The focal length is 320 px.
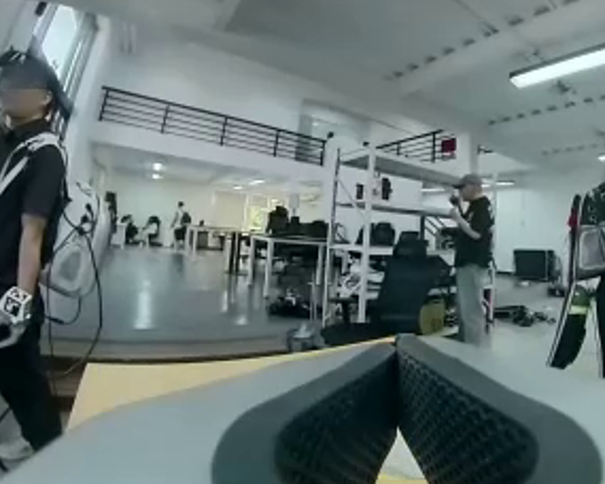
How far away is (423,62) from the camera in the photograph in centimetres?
254.9

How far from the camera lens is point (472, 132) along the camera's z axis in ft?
11.884

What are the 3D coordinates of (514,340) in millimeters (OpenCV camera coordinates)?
(2257, 1187, 3008)

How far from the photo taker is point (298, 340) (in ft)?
8.605

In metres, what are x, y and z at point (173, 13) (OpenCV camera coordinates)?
(-1.059, -1.629, 2.045)

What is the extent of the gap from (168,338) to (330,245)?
5.005 ft

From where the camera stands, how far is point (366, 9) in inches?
77.69

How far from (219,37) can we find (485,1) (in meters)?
2.062

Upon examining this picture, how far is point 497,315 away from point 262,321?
3.152m

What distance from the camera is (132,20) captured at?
2.068 meters

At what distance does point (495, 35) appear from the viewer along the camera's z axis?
1.865 m

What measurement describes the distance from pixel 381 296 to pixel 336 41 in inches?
85.87

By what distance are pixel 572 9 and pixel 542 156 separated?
3.411m

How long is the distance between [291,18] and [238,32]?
455 mm

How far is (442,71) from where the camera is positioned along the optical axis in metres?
2.433

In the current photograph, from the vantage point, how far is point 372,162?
2491 millimetres

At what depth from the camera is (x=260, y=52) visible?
2464 millimetres

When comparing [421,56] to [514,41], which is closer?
[514,41]

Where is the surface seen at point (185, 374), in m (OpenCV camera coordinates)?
(-0.299, 0.333, 0.811)
